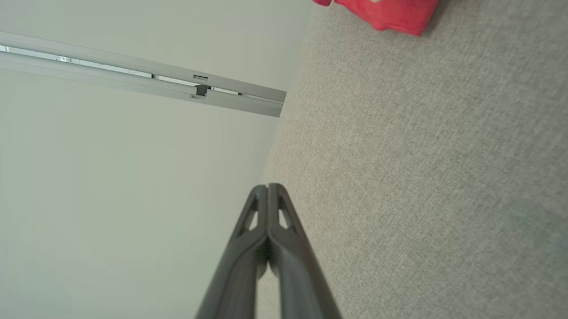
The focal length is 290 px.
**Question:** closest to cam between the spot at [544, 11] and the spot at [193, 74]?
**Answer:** spot at [544, 11]

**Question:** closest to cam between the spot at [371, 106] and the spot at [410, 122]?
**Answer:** spot at [410, 122]

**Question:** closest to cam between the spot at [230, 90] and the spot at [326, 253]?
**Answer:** spot at [326, 253]

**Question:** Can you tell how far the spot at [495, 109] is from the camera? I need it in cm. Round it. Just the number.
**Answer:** 14

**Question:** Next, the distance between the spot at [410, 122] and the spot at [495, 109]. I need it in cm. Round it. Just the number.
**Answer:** 5

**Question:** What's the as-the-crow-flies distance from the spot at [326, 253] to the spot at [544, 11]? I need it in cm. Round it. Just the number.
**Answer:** 20

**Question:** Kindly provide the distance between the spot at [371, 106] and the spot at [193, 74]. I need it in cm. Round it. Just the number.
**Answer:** 53

